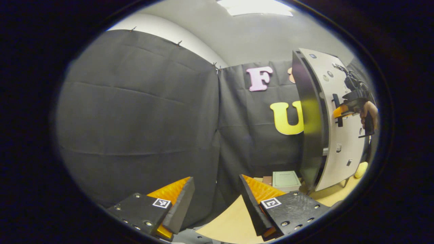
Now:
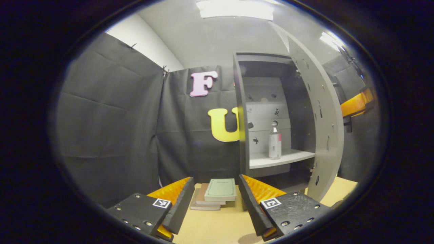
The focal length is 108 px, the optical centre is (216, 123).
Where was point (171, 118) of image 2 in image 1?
[234, 113]
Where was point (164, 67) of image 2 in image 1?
[214, 64]
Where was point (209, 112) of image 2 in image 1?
[271, 106]
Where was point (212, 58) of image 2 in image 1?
[254, 54]
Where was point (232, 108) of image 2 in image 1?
[292, 102]
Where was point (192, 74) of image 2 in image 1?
[247, 70]
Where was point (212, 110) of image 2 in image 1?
[274, 104]
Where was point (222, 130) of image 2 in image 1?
[284, 123]
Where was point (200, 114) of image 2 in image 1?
[262, 108]
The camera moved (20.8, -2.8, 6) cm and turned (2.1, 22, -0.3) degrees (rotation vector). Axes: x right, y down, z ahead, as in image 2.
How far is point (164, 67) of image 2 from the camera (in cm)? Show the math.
In image 1: (214, 64)
Lens distortion: too large to triangulate
Depth by eye ≈ 124.1 cm
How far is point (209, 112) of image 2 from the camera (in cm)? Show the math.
In image 1: (271, 106)
Lens distortion: too large to triangulate
Depth by eye ≈ 100.0 cm
